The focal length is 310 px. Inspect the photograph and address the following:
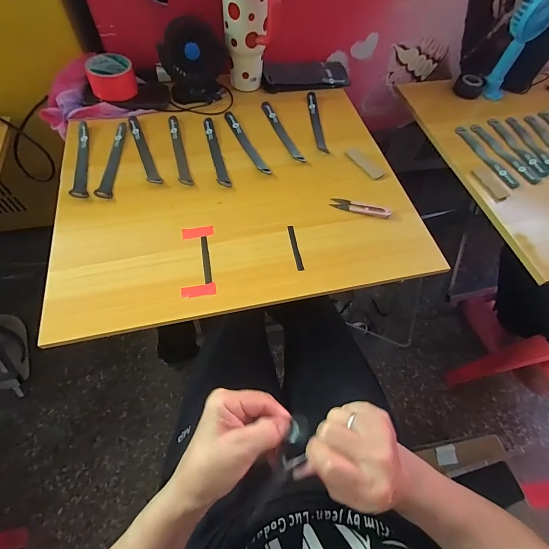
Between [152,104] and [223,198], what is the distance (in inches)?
12.11

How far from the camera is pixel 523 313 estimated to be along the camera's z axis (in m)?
0.74

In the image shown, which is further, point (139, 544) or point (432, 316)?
point (432, 316)

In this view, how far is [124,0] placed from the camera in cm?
57.6

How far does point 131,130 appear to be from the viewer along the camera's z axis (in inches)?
23.67

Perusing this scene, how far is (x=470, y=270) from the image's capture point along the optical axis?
126.3cm

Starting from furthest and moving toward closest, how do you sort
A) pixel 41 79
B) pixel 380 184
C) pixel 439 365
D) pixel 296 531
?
1. pixel 439 365
2. pixel 41 79
3. pixel 380 184
4. pixel 296 531

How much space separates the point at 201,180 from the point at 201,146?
0.10 metres

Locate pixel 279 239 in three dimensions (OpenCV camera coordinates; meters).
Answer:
(0.008, -0.058, 0.499)

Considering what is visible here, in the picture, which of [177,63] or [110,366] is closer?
[177,63]

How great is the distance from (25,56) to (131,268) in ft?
2.35

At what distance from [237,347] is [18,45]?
88.1 cm

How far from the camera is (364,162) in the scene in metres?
0.60

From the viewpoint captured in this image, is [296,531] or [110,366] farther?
[110,366]

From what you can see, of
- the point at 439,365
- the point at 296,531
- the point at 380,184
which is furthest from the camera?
the point at 439,365

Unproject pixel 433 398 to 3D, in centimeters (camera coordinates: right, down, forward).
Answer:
(47.2, 36.9, 94.0)

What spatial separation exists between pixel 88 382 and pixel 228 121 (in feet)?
2.65

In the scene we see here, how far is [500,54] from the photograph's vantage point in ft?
2.48

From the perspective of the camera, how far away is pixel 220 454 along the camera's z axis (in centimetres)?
25.7

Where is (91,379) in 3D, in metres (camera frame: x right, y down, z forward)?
(-0.528, 0.303, 0.891)

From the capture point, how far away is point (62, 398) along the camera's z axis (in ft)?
2.84

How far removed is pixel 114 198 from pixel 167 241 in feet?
0.43

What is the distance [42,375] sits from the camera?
2.915 feet
